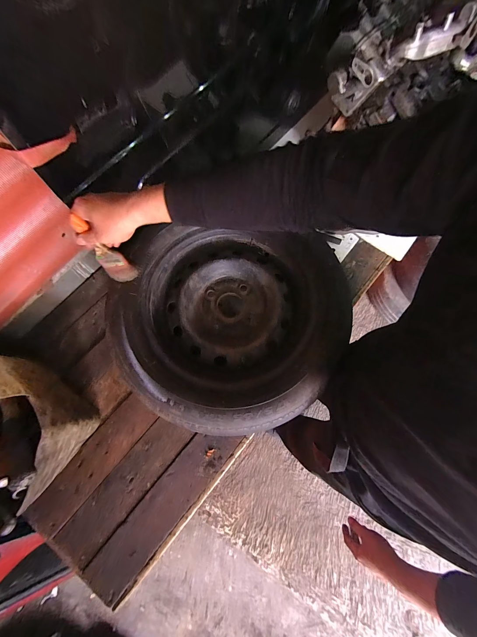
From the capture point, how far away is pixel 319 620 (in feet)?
3.582

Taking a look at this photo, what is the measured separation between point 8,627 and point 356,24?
210.1 cm

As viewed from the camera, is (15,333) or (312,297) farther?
(15,333)

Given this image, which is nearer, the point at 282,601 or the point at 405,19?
the point at 405,19

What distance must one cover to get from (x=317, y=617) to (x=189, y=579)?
573mm

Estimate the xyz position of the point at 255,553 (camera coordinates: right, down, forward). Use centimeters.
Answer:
(7.1, 99.3, 108.5)

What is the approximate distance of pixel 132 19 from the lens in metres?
0.757

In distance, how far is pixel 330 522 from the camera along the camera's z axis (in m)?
1.126

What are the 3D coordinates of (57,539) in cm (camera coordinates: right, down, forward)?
(-40.1, 49.1, 56.9)

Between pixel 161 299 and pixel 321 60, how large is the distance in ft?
2.900

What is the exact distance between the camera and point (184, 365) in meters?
0.523

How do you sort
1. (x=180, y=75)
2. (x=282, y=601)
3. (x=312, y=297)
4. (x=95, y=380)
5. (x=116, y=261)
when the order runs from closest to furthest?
(x=116, y=261)
(x=312, y=297)
(x=95, y=380)
(x=180, y=75)
(x=282, y=601)

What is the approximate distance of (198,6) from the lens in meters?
0.720

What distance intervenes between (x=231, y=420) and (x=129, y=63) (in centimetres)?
115.2

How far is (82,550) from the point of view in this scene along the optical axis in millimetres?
560

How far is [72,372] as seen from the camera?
2.424 ft

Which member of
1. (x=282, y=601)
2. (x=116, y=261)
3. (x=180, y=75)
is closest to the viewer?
(x=116, y=261)

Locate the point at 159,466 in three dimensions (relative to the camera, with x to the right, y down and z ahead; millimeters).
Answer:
(-187, 351, 608)

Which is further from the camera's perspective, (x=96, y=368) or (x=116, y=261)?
(x=96, y=368)

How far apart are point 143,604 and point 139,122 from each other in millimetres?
1713

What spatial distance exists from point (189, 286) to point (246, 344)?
0.626 feet

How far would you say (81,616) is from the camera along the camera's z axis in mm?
1037

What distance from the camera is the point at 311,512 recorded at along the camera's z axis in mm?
1140
